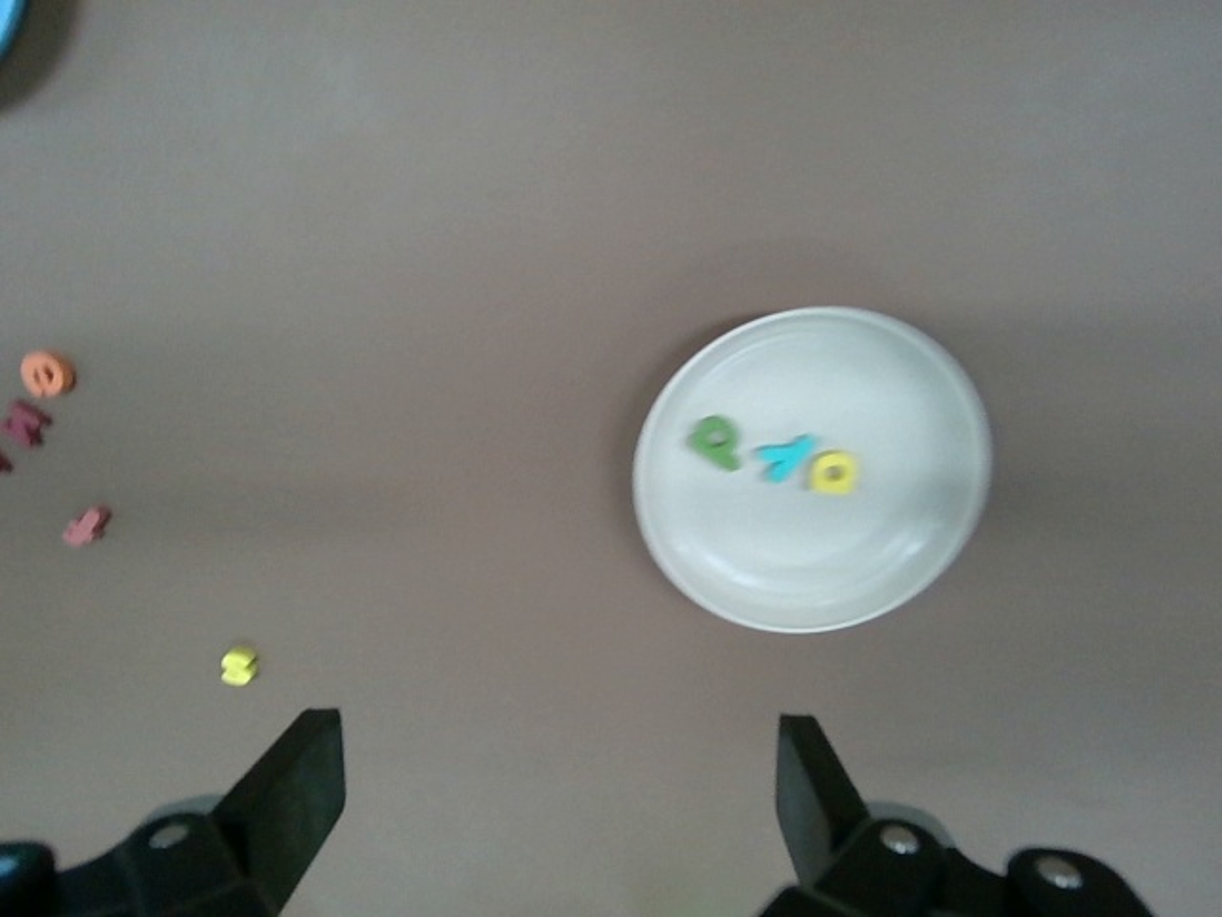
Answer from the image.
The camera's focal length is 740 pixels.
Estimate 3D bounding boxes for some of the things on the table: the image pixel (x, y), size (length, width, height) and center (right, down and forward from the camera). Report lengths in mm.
white plate: [808, 469]; [196, 191, 23]; [115, 10, 434] mm

